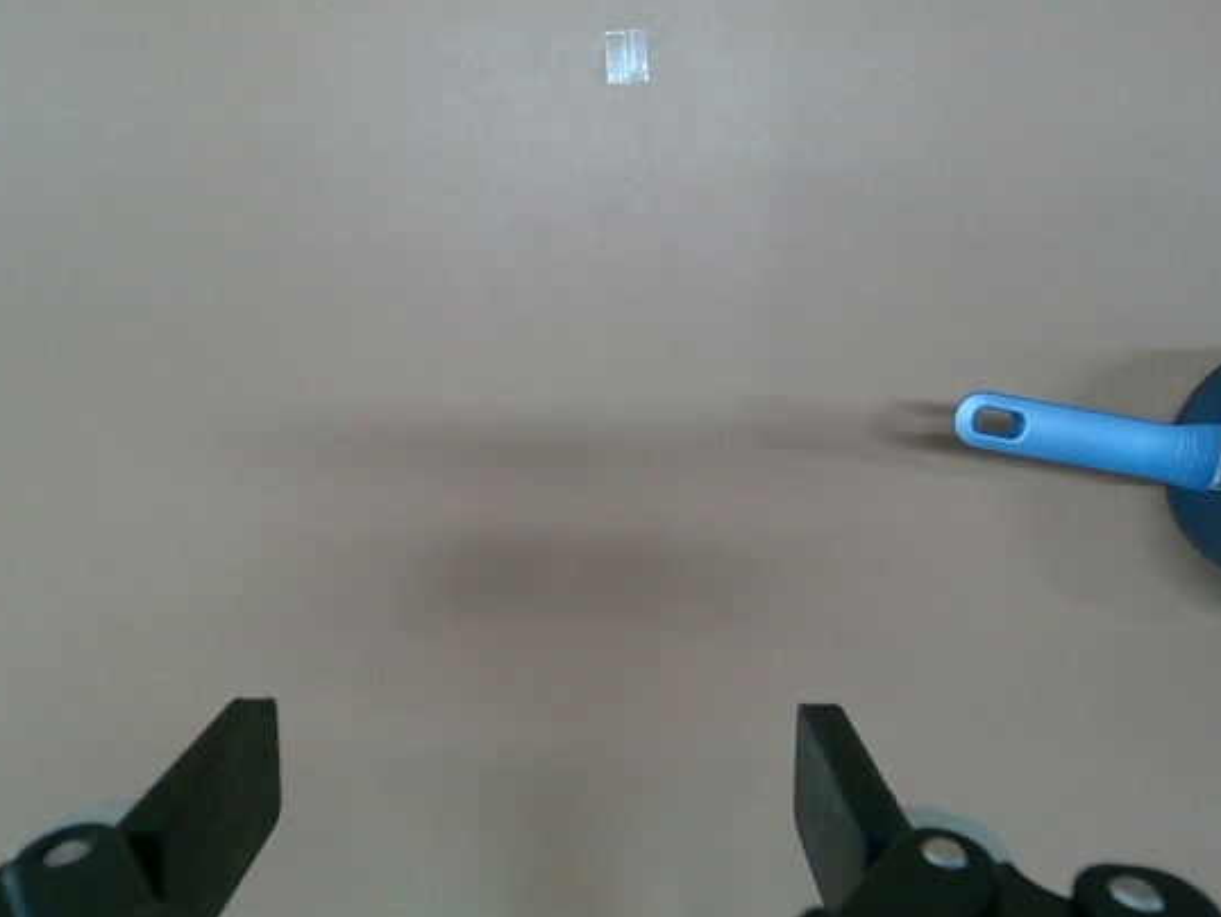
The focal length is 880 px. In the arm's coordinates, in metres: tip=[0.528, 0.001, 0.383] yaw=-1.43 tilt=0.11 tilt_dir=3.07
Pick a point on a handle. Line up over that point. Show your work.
Handle: at (1088, 439)
Going straight down, the gripper lands at: (593, 364)
Error right in the image ~ 0.258 m
Error up in the image ~ -0.025 m
Image right, in the arm's axes = (cos(yaw), sin(yaw)) = (cos(-1.43), sin(-1.43)) = (0.140, -0.990)
Image up, in the arm's axes = (-sin(yaw), cos(yaw)) = (0.990, 0.140)
Move = error right * image right + error up * image up = 0.258 * (0.140, -0.990) + (-0.025) * (0.990, 0.140) = (0.011, -0.259) m
New position = tip + move = (0.528, 0.001) + (0.011, -0.259) = (0.539, -0.258) m
Distance to move = sqrt(0.011**2 + (-0.259)**2) = 0.259 m
Lined up before moving (within 0.02 m)? 0.259 >= 0.02, so no
